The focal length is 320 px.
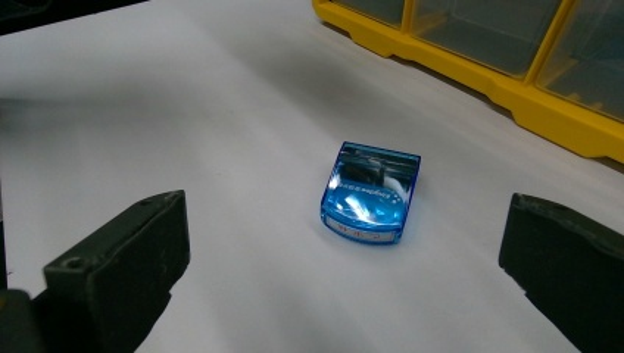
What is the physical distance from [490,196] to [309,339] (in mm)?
137

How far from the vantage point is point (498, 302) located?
15.3 cm

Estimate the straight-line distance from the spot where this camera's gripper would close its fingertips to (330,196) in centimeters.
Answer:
7.0

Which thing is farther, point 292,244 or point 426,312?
point 292,244

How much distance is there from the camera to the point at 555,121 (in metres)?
0.216

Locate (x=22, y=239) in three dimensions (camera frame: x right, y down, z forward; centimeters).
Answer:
(-18.1, 3.9, 20.0)

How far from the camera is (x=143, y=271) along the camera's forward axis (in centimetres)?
6.5

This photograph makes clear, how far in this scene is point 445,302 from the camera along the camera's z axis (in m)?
0.155

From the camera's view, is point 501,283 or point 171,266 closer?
point 171,266

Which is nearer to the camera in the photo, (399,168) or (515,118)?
(399,168)

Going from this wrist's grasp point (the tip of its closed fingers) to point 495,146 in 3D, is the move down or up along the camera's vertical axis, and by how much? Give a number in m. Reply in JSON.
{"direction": "up", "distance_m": 0.028}

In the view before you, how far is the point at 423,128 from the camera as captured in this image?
24.4 cm

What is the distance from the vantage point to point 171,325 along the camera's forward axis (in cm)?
15.7

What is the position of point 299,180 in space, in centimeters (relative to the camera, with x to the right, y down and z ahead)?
(-0.8, 0.3, 21.7)

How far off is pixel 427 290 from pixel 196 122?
8.53 inches

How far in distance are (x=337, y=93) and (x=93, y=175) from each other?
20.5 centimetres

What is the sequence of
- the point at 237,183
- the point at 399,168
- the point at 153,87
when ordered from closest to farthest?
the point at 399,168
the point at 237,183
the point at 153,87

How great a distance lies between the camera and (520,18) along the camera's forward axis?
0.216m

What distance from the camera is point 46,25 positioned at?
0.452m

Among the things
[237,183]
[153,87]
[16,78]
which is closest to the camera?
[237,183]

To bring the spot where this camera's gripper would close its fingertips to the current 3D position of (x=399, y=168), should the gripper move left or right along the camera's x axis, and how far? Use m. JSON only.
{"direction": "right", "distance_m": 0.043}

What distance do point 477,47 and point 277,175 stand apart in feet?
0.610

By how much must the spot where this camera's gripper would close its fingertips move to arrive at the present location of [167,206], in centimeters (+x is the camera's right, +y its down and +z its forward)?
(-4.3, 0.1, -3.8)

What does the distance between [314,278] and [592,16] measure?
0.717 feet

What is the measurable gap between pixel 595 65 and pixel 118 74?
1.341ft

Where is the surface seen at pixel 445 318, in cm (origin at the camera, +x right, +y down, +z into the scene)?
(6.3, 6.7, 15.0)

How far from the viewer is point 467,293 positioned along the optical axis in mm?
157
